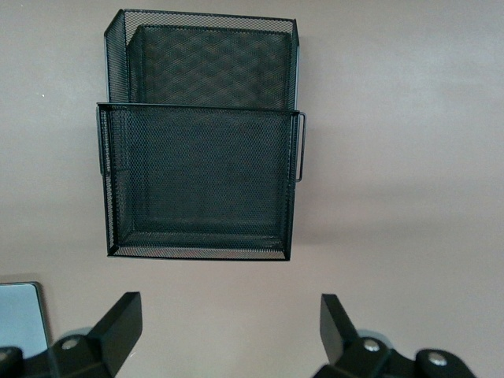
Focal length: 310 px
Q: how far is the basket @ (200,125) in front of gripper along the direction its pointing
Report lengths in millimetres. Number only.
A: 371
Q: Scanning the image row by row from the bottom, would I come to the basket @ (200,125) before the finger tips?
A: no
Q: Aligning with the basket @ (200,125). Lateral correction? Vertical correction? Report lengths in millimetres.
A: 76 left, then 127 up
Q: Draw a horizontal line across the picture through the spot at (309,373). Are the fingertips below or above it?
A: above
